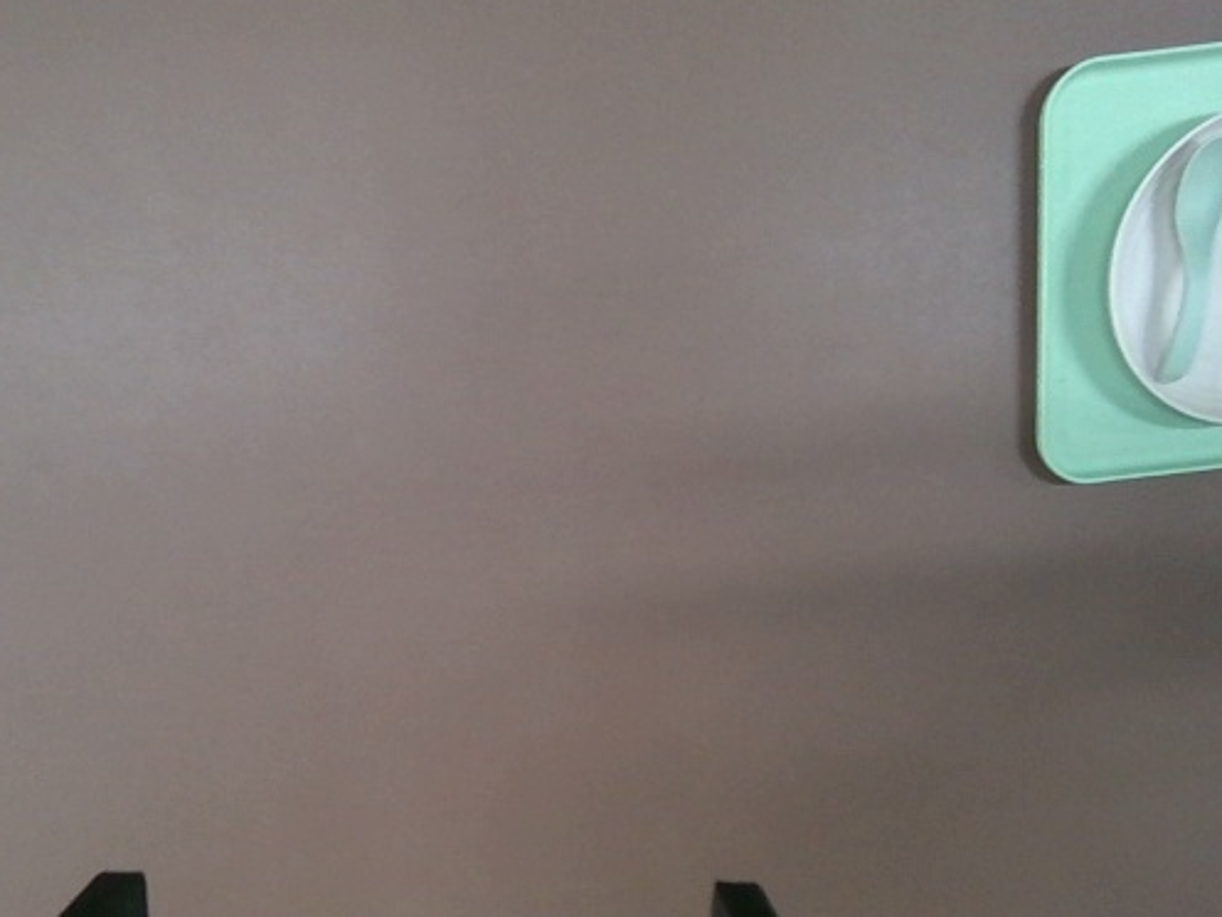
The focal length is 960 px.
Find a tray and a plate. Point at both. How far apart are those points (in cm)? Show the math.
Tray: at (1119, 114), depth: about 59.6 cm
Plate: at (1149, 262), depth: about 60.7 cm
Gap across the image: about 9.3 cm
Depth gap = 60.7 - 59.6 = 1.1 cm
Distance = sqrt(gap across the image^2 + depth gap^2) = sqrt(9.3^2 + 1.1^2) = 9.4 cm
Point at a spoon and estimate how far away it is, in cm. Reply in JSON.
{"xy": [1208, 181], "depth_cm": 59.5}
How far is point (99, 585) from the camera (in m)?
0.640
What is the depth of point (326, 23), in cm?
57.6
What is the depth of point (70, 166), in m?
0.588
